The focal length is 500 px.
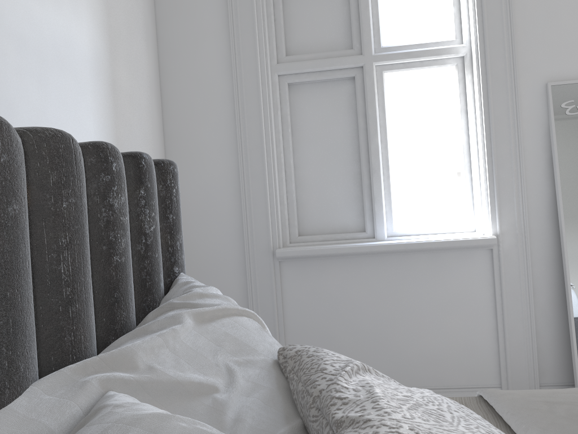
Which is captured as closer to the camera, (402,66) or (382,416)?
(382,416)

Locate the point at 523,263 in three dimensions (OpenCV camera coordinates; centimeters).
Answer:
(116, 24, 247)

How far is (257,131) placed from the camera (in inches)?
103

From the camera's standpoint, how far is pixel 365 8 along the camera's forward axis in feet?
8.63

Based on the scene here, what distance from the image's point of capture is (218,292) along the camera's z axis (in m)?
1.22

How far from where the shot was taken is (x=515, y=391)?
1.19 metres

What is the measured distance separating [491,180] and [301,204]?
3.23 ft

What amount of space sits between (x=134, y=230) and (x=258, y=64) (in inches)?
68.5

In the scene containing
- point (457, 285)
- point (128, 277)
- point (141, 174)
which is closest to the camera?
point (128, 277)

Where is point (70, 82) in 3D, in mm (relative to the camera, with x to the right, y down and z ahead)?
(-784, -476, 1793)

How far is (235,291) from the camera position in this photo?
105 inches

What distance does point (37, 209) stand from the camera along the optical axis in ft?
2.44

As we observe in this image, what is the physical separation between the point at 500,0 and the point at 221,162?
63.5 inches

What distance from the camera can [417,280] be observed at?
255 cm

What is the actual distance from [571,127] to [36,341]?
2.49m

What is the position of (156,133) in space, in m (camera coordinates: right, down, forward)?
(-0.69, -0.43, 2.59)

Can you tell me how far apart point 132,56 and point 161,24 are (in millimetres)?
437

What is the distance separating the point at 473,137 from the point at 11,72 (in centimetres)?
208

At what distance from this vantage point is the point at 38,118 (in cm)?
159

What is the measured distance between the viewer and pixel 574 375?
2368 mm

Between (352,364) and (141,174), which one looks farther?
(141,174)

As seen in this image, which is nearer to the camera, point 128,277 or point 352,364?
point 352,364

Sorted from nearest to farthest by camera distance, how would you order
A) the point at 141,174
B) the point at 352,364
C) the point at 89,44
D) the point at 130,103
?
1. the point at 352,364
2. the point at 141,174
3. the point at 89,44
4. the point at 130,103
